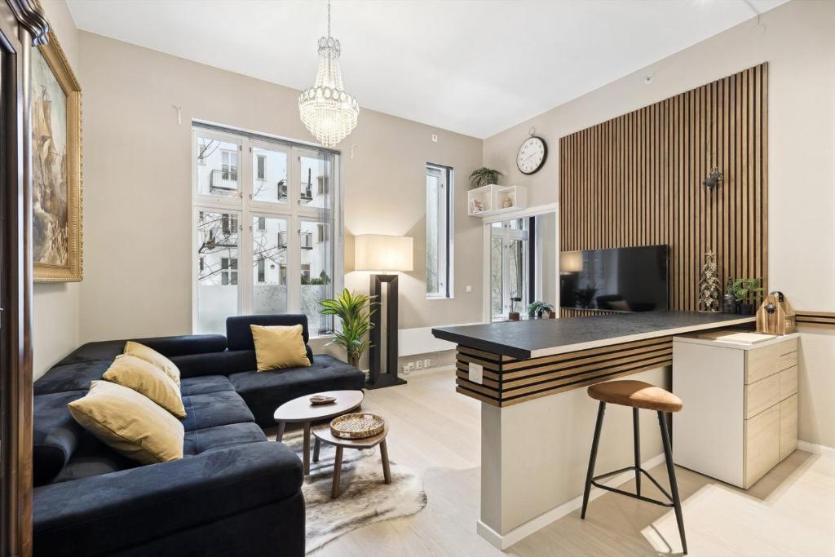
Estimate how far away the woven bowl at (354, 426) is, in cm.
225.8
